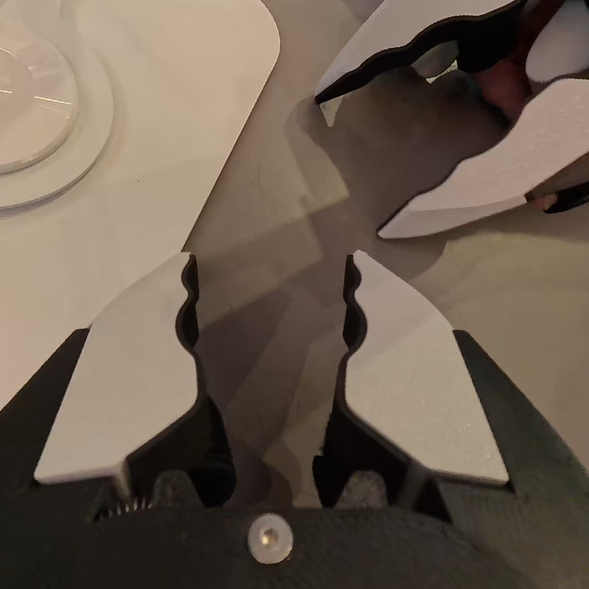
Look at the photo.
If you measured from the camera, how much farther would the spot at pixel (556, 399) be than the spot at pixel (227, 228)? ~4.0 cm
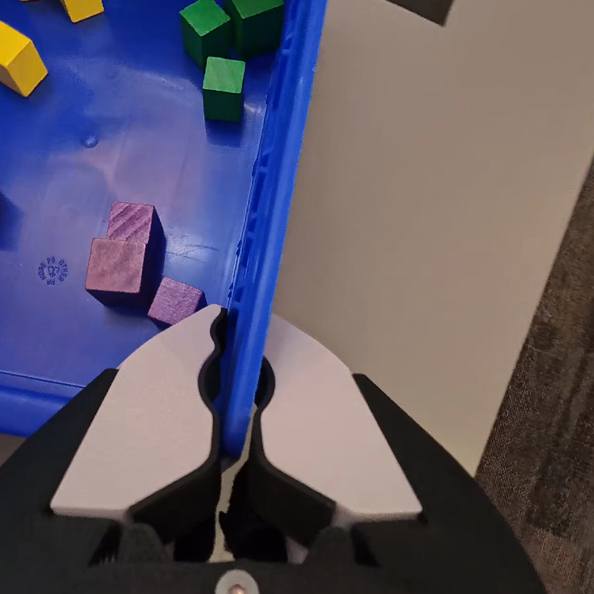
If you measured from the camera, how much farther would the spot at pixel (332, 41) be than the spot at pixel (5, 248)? ~8.0 cm
